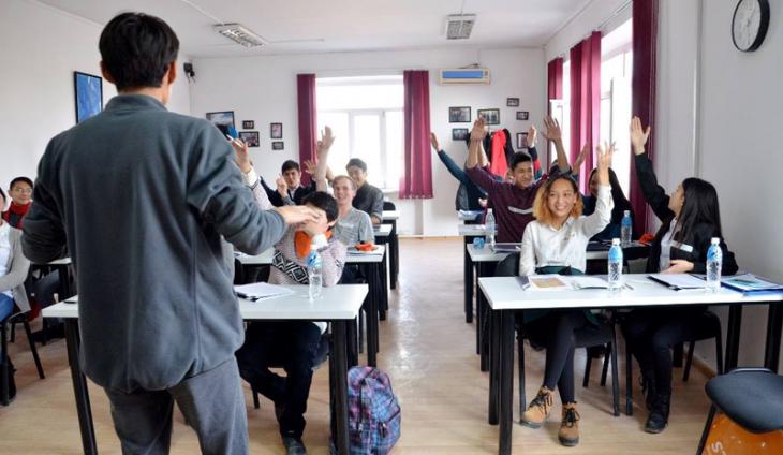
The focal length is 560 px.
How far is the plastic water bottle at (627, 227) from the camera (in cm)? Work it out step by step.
Endpoints: (627, 210), (626, 245)
Physical size ~ 24.6 cm
Apparent size = sqrt((627 - 626)**2 + (245 - 210)**2) = 35 px
Distance from the camera = focal length * physical size / apparent size = 560 * 24.6 / 35 = 393.6 cm
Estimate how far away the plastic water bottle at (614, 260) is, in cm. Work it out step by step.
Endpoints: (615, 238), (615, 289)
Physical size ~ 22.4 cm
Apparent size = 289 - 238 = 51 px
Distance from the camera = focal length * physical size / apparent size = 560 * 22.4 / 51 = 246.0 cm
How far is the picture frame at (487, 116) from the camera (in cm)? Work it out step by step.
Endpoints: (477, 116), (500, 116)
Physical size ~ 36.3 cm
Apparent size = 500 - 477 = 23 px
Distance from the camera = focal length * physical size / apparent size = 560 * 36.3 / 23 = 883.8 cm
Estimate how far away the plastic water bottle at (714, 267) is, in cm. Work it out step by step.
Endpoints: (715, 237), (712, 290)
Physical size ~ 23.7 cm
Apparent size = sqrt((715 - 712)**2 + (290 - 237)**2) = 53 px
Distance from the camera = focal length * physical size / apparent size = 560 * 23.7 / 53 = 250.4 cm
